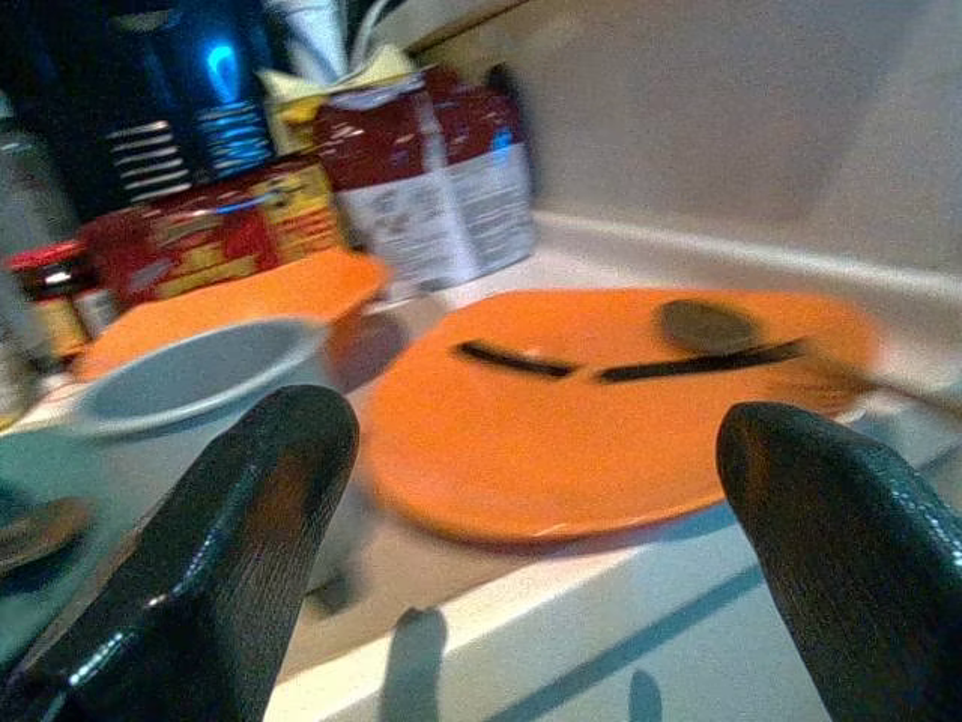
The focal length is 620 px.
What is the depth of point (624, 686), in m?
0.234
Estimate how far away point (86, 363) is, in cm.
34.5
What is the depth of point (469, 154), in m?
0.484
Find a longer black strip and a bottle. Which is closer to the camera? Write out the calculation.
Longer black strip: at (770, 354), depth: about 27.1 cm
Bottle: at (38, 217), depth: about 48.4 cm
Depths: 27.1 < 48.4
Closer: longer black strip
